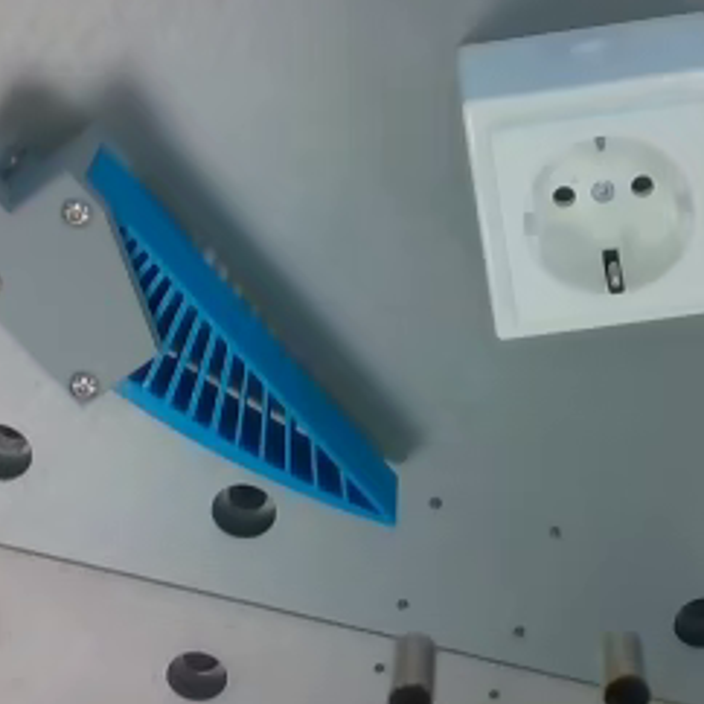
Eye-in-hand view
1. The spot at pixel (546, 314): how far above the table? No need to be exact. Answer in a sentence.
Relative to the table, the height of the spot at pixel (546, 314) is 5 centimetres.
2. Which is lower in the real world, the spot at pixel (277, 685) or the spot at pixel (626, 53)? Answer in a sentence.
The one that's lower is the spot at pixel (277, 685).
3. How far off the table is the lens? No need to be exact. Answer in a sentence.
The camera is 44 centimetres above the table.
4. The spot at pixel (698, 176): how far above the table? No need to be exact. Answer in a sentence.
Relative to the table, the height of the spot at pixel (698, 176) is 5 centimetres.
